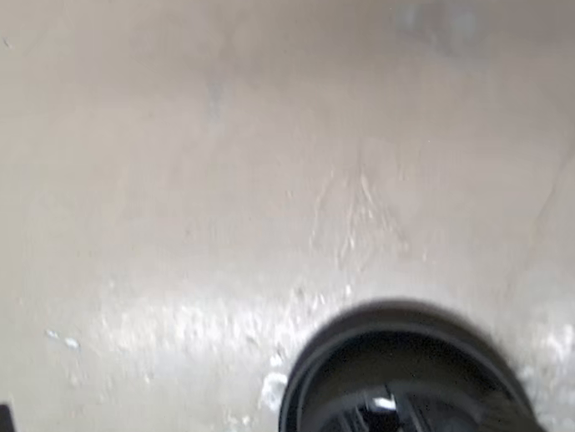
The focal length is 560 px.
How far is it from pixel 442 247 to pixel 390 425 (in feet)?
0.191

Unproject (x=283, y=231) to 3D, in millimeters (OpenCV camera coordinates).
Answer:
(-2, 4, 218)

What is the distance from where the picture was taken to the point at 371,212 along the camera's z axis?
20.9 centimetres

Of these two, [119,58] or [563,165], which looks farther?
[119,58]

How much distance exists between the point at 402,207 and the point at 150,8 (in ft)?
0.385

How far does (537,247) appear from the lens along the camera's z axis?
20.0cm

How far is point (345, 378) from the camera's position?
206 millimetres

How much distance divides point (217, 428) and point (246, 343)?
3.7 cm

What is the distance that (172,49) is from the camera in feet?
0.684

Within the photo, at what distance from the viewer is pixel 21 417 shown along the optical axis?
26.3 cm

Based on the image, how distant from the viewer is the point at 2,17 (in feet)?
0.719

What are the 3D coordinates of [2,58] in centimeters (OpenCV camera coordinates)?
(-12.1, -6.2, 22.4)

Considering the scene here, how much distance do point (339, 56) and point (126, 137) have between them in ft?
0.294

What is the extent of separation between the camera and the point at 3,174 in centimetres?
23.6

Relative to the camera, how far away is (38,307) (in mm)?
248

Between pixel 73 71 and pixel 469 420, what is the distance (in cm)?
18.7

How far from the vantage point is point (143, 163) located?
8.75 inches

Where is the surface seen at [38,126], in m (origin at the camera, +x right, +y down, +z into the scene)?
(-0.105, -0.036, 0.227)

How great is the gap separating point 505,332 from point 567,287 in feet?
0.084
